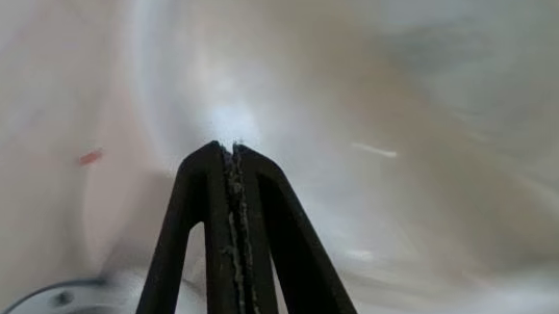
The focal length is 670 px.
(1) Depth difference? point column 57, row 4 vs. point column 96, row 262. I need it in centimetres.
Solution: Approx. 8.2 cm
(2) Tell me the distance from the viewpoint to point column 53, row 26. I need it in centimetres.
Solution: Approx. 47.8 cm
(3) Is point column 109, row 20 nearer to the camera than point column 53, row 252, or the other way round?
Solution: Point column 53, row 252
